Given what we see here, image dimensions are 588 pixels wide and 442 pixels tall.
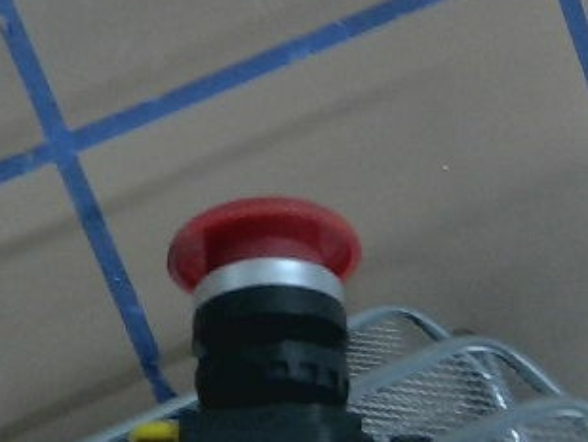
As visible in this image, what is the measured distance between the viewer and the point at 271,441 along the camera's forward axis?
151mm

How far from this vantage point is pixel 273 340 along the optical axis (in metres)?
0.165

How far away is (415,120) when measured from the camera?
1.342 feet

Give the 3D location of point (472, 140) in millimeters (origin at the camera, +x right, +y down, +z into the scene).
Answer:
(82, -37, 415)

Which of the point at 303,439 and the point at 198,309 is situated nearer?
the point at 303,439

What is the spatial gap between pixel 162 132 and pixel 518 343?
7.68 inches

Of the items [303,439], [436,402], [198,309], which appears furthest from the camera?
[436,402]

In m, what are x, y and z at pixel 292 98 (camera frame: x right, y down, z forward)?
(-0.001, -0.055, 0.397)

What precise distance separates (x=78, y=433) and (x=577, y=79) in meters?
0.281

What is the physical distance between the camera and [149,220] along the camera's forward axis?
393 mm

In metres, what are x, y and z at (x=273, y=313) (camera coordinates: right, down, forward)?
(-0.004, 0.017, 0.167)

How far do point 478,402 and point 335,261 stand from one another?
0.245 meters

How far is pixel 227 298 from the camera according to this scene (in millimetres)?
171

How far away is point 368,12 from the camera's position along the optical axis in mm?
398

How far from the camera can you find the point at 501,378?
426 millimetres

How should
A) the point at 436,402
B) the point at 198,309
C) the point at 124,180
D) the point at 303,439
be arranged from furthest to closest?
the point at 436,402, the point at 124,180, the point at 198,309, the point at 303,439

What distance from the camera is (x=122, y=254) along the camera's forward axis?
15.46 inches

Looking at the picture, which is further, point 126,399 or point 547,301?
point 547,301

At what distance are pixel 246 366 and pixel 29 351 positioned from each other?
0.838 feet

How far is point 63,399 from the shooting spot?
39.7cm

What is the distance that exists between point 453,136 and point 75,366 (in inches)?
7.94

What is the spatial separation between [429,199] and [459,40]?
0.241 feet

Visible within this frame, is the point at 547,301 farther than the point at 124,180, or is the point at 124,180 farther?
the point at 547,301
